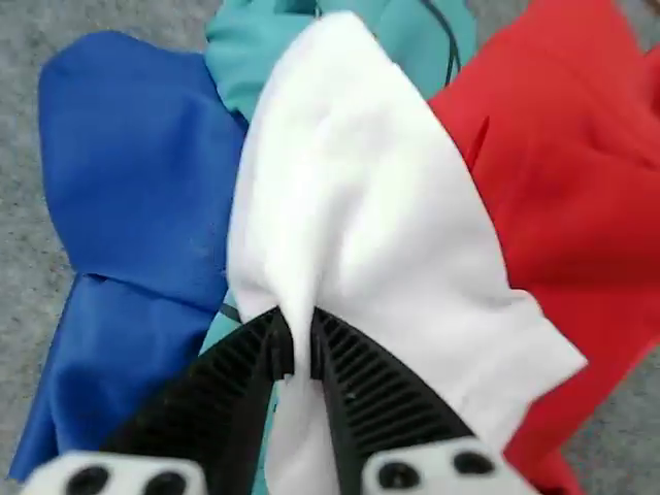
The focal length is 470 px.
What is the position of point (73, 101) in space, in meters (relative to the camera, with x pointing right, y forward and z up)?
(-0.113, 0.218, 0.064)

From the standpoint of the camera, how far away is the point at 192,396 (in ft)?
0.307

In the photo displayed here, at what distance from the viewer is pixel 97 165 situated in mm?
213

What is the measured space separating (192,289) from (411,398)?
13.7 cm

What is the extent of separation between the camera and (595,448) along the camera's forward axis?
0.228 meters

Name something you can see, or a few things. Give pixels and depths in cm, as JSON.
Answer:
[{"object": "blue shirt", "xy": [134, 206], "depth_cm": 21.3}, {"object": "white shirt", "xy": [362, 227], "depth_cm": 13.9}]

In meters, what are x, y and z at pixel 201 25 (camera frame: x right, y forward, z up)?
(-0.057, 0.232, 0.106)

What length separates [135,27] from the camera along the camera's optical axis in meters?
0.229

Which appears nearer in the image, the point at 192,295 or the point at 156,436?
the point at 156,436

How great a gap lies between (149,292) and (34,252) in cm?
6.0

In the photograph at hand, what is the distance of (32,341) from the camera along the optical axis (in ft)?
0.704

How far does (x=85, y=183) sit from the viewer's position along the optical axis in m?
0.212

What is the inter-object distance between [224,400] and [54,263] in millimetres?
163

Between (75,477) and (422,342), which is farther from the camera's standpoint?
(422,342)

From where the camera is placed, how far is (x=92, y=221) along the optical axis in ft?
0.691

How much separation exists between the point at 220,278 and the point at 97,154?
0.261ft

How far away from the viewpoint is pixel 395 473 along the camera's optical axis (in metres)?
0.075

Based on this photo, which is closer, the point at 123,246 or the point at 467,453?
the point at 467,453
